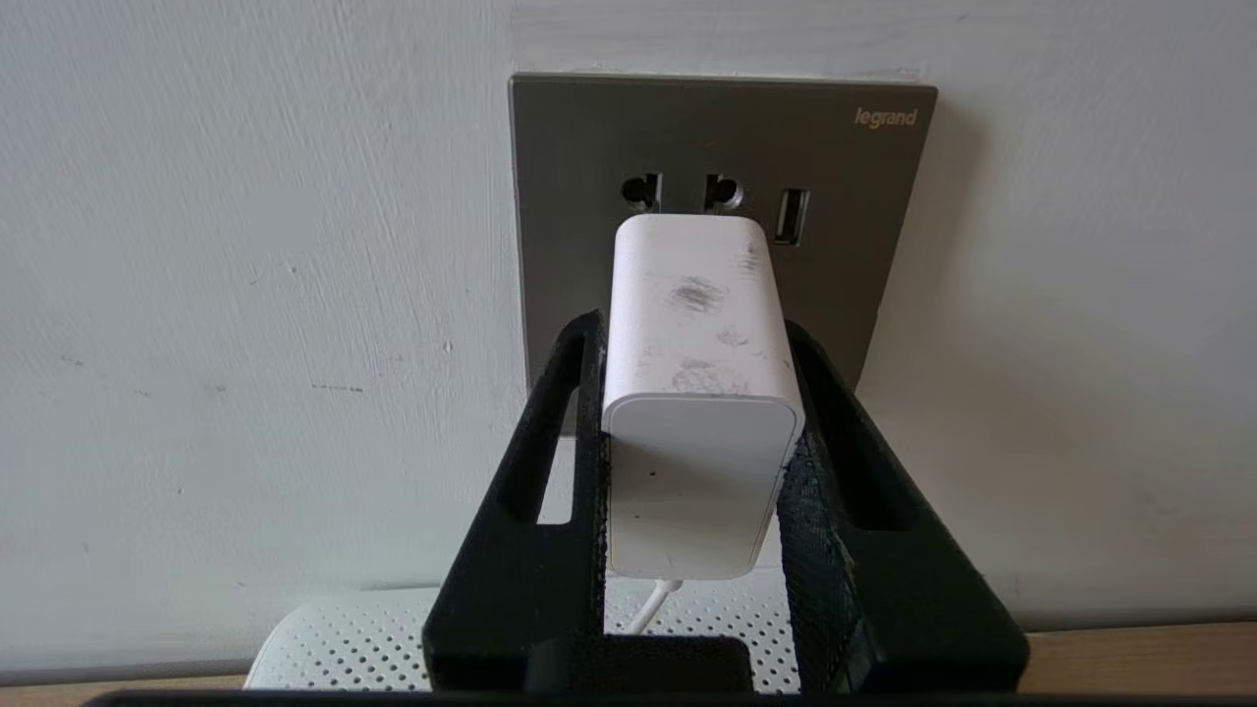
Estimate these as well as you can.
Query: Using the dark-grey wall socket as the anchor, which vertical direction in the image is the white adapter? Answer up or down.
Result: down
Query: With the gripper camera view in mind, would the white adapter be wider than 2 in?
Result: No.
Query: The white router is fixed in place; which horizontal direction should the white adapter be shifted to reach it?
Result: left
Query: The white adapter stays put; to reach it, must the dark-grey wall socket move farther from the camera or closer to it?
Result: closer
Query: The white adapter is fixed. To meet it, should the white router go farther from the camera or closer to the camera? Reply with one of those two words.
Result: closer
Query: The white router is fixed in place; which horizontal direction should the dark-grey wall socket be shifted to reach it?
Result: left
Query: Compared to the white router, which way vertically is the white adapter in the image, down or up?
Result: up
